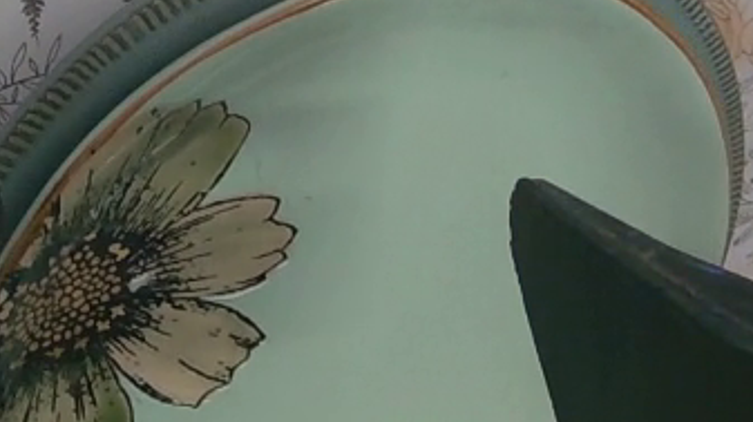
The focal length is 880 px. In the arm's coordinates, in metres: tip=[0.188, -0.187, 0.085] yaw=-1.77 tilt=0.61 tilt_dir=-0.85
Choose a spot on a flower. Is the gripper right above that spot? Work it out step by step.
Flower: at (101, 307)
Spot straight below the gripper: (200, 136)
Gap right in the picture ≈ -0.021 m
Gap up in the picture ≈ -0.038 m
Picture right, in the arm's axes = (cos(yaw), sin(yaw)) = (cos(-1.77), sin(-1.77)) = (-0.198, -0.980)
Picture up, in the arm's axes = (-sin(yaw), cos(yaw)) = (0.980, -0.198)
Move = gap right * picture right + gap up * picture up = -0.021 * (-0.198, -0.980) + (-0.038) * (0.980, -0.198) = (-0.033, 0.028) m
Target = tip + move = (0.188, -0.187) + (-0.033, 0.028) = (0.155, -0.159) m
Distance to move = sqrt((-0.033)^2 + 0.028^2) = 0.043 m
Lined up (within 0.02 m)? 0.043 >= 0.02, so no
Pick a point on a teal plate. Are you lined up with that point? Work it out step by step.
Teal plate: at (255, 387)
Spot straight below the gripper: (200, 136)
Gap right in the picture ≈ 0.015 m
Gap up in the picture ≈ -0.075 m
Picture right, in the arm's axes = (cos(yaw), sin(yaw)) = (cos(-1.77), sin(-1.77)) = (-0.198, -0.980)
Picture up, in the arm's axes = (-sin(yaw), cos(yaw)) = (0.980, -0.198)
Move = gap right * picture right + gap up * picture up = 0.015 * (-0.198, -0.980) + (-0.075) * (0.980, -0.198) = (-0.076, 0.000) m
Target = tip + move = (0.188, -0.187) + (-0.076, 0.000) = (0.112, -0.187) m
Distance to move = sqrt((-0.076)^2 + 0.000^2) = 0.076 m
Lined up (within 0.02 m)? 0.076 >= 0.02, so no
